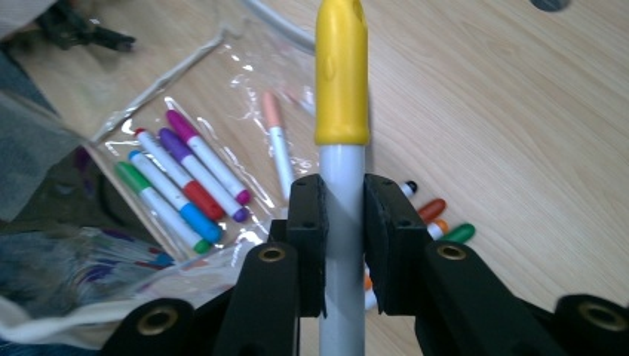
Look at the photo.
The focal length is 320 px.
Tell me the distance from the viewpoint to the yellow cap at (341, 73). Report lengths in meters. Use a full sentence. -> Relative to the camera, the yellow cap at (341, 73) sits at a depth of 0.101 meters.
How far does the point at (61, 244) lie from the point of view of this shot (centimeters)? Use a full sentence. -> In camera coordinates, the point at (61, 244) has a depth of 35.6 centimeters.
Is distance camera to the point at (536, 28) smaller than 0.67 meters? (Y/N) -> Y
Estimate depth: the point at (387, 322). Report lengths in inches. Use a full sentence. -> In this image, the depth of the point at (387, 322) is roughly 11.5 inches.
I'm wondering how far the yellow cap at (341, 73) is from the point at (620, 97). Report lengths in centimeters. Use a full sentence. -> In the real scene, the point at (620, 97) and the yellow cap at (341, 73) are separated by 40.0 centimeters, point to point.
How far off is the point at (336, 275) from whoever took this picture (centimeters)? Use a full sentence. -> The range from the camera to the point at (336, 275) is 9.4 centimeters.
